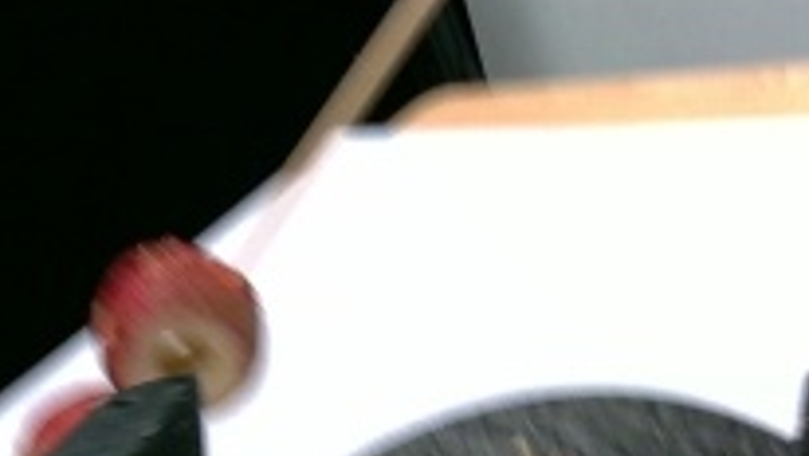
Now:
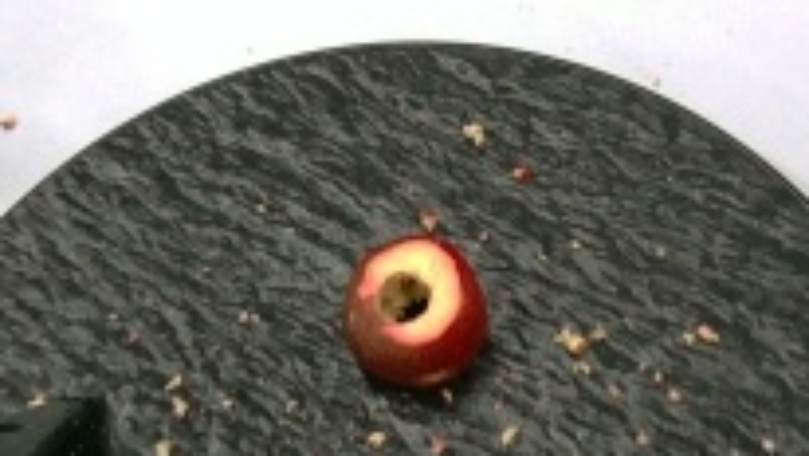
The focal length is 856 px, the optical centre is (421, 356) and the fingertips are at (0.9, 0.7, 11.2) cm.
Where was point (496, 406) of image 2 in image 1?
out of view
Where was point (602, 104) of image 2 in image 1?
[605, 410]
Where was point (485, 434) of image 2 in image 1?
out of view
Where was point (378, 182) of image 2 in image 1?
out of view
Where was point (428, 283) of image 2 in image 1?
out of view
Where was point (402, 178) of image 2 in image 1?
out of view
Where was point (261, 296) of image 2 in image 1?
out of view
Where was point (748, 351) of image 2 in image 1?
out of view
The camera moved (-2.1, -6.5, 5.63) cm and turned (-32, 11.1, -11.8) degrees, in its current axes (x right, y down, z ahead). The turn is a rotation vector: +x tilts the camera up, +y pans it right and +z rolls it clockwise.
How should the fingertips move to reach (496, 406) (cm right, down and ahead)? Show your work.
In image 1: out of view, so can't triangulate
Depth by eye: about 17.1 cm
Right of the camera = (x - centre x) * depth / focal length = (496 - 421) * 17.1 / 856 = 1.5 cm
Down from the camera = (y - centre y) * depth / focal length = (406 - 356) * 17.1 / 856 = 1.0 cm
From the fingertips = (right, down, depth) - fingertips = (1.5, 1.0, 17.1) - (0.9, 0.7, 11.2) = (0.6, 0.3, 5.9) cm
Would the fingertips close on that exact spot? no
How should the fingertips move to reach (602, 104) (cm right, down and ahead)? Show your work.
In image 1: (605, 410)
Lens distortion: small
With the camera's turn undone = (605, 410) rotated by (32, -11.1, 11.8) degrees = (482, -75)
Shift in y = -75 - 104 = -179 px
Pixels from centre = -75 - 356 = -431 px
Depth = (focal length * move down - pixels from centre * move ahead) / shift = (856 * (-6.5) - (-431) * 5.63) / (-179) = (-5564 - (-2426.53)) / (-179) = -3137.47 / (-179) = 17.5 cm
Right of the camera = (x - centre x) * depth / focal length = (602 - 421) * 17.5 / 856 = 3.7 cm
Down from the camera = (y - centre y) * depth / focal length = (104 - 356) * 17.5 / 856 = -5.2 cm
From the fingertips = (right, down, depth) - fingertips = (3.7, -5.2, 17.5) - (0.9, 0.7, 11.2) = (2.8, -5.9, 6.3) cm
Would the fingertips close on that exact spot? no
